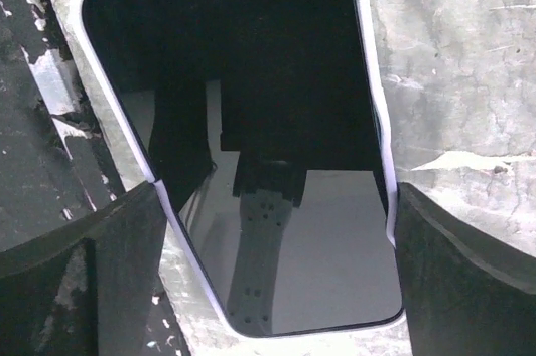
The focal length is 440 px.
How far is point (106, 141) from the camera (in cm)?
14.2
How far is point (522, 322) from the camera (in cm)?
6.0
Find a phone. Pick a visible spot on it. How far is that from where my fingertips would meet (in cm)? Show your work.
Where the fingertips would meet: pixel (280, 191), depth: about 14.9 cm
Phone: pixel (222, 20), depth: about 12.1 cm
Forward = object depth - fingertip depth = 12.1 - 14.9 = -2.8 cm
Right of the fingertips: about -1.5 cm
Down from the fingertips: about -5.1 cm
Distance = sqrt(forward^2 + right^2 + down^2) = sqrt((-2.8)^2 + (-1.5)^2 + (-5.1)^2) = 6.0 cm
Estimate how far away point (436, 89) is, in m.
0.133
